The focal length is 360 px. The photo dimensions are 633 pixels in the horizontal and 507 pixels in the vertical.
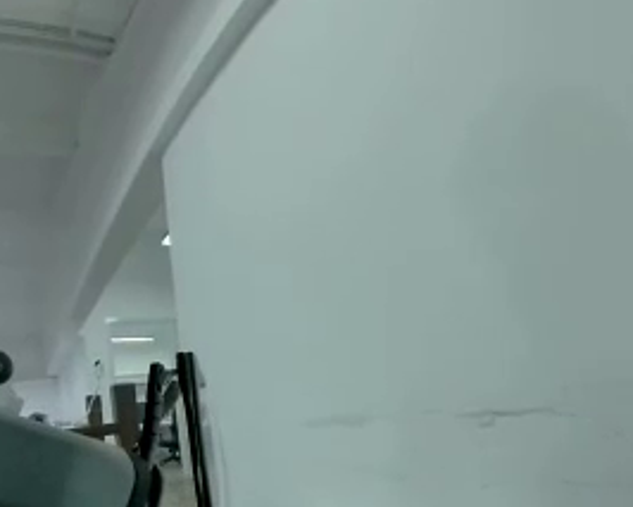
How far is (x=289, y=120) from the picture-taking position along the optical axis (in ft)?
2.941

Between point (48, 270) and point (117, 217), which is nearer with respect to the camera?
point (117, 217)

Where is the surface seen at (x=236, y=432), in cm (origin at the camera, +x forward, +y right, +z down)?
(90.2, -21.1, 49.4)

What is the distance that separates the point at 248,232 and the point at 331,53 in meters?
0.466

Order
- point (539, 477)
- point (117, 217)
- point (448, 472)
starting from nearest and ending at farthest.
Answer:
1. point (539, 477)
2. point (448, 472)
3. point (117, 217)

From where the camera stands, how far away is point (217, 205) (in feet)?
3.615

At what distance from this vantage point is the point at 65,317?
11.593 ft

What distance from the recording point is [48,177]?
340.8 centimetres

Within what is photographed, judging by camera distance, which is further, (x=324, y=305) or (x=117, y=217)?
(x=117, y=217)

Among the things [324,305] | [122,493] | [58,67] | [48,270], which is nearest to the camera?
[122,493]

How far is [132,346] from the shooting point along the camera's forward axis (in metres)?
4.684

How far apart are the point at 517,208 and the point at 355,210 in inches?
11.39

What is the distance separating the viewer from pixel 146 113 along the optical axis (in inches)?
63.68

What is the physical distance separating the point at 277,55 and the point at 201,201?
0.501 metres

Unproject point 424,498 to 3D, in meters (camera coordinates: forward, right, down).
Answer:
(0.507, 0.201, 0.383)

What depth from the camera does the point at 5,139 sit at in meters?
2.687

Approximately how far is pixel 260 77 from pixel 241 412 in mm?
925

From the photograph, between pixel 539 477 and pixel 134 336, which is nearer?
pixel 539 477

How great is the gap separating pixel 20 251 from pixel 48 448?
5614mm

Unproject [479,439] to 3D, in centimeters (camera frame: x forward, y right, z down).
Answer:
(47.9, 25.3, 25.1)

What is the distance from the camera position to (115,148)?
2.009 m

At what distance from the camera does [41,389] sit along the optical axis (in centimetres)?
454.4

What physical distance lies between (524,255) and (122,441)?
236.7 cm
